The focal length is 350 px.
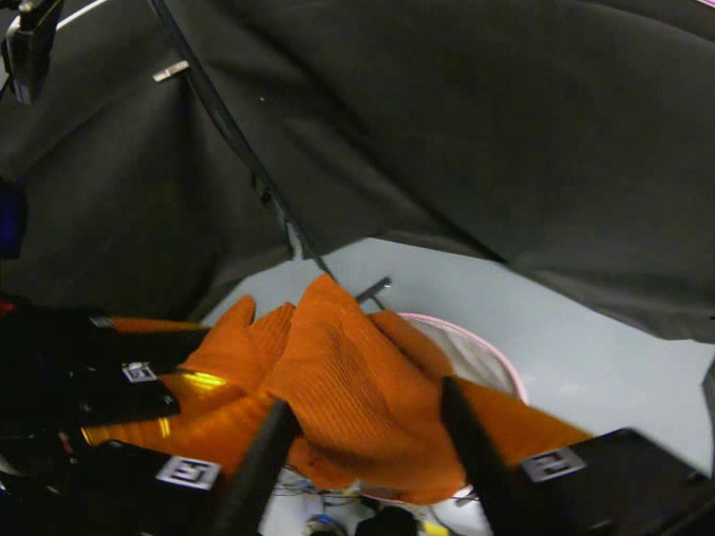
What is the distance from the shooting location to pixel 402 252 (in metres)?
1.11

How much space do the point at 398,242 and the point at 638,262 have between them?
75.0cm

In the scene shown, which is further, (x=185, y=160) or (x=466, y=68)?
(x=185, y=160)

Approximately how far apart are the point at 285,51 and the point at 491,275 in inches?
34.35

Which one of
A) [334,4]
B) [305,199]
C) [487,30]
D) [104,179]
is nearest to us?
[487,30]

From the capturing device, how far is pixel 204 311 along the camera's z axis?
1.44m

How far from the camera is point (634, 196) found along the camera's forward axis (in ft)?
1.46

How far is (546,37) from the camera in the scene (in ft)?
0.99

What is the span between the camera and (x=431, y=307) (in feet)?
3.30

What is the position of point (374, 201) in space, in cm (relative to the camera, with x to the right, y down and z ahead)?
(4.7, -21.2, 92.5)

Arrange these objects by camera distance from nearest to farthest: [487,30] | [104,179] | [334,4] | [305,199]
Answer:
[487,30] → [334,4] → [104,179] → [305,199]

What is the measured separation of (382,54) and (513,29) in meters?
0.24

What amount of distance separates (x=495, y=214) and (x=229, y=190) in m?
0.79

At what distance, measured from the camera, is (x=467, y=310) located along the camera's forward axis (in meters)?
0.95

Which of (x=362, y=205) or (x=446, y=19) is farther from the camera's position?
(x=362, y=205)

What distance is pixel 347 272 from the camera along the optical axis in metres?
1.19

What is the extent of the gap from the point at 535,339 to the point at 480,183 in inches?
20.98

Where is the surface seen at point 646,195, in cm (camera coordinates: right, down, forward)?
(52.0, -12.9, 42.3)

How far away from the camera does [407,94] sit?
0.54 metres

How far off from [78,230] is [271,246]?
2.416ft

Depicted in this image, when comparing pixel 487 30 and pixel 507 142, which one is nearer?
pixel 487 30

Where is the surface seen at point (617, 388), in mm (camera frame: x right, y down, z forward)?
(710, 406, 668)

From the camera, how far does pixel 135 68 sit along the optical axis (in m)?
0.55
